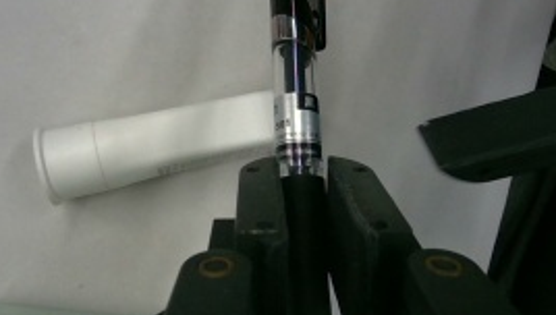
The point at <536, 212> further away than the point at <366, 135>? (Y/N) Y
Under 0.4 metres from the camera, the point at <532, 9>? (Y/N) Y
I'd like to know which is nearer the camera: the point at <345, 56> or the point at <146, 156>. the point at <146, 156>
